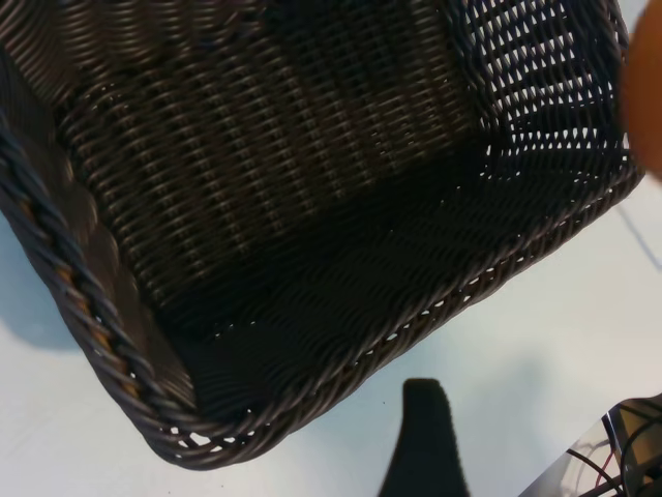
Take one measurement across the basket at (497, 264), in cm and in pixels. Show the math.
Physical size ≈ 22.1 cm
Opposite edges: (16, 235), (575, 235)
Size in pixels = 575 - 16 = 559 px
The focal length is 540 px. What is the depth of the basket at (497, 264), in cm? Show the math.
Depth = focal length × physical size / size in pixels = 540 × 22.1 / 559 = 21.3 cm
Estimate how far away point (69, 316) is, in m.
0.160
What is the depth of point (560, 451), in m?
0.388
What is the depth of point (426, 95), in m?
0.291
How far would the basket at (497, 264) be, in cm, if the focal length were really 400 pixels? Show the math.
Depth = focal length × physical size / size in pixels = 400 × 22.1 / 559 = 15.8 cm
